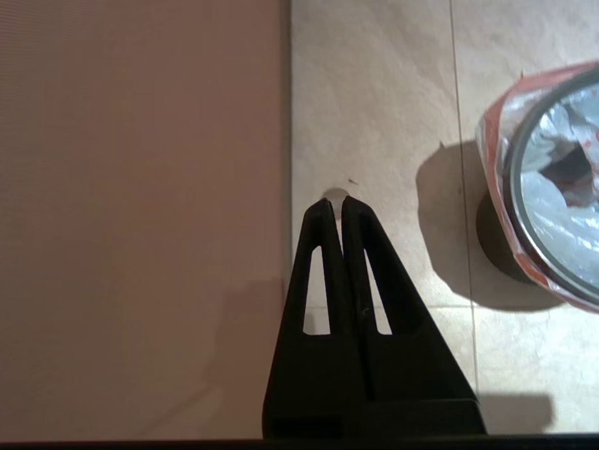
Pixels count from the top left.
1. Determine whether point (309,57) is positioned at a distance of less than 2 m from the camera. Answer in JSON.
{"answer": true}
2. How far into the scene is point (155,134), counting from the camera (metres)? Answer in JSON.
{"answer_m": 0.31}
3. If I'm looking through this camera, how far away is point (531,150) (metres)? Answer in JSON.
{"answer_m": 0.43}
4. Tell me the distance from the viewpoint to point (402,231). Measure in metres. Answer in JSON.
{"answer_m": 0.70}
5. Which is nearest the camera out of point (464,173) and point (355,19)? Answer in JSON.
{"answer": "point (464,173)"}
6. Depth estimate for point (58,138), please. Measure in metres. Answer in JSON.
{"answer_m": 0.22}
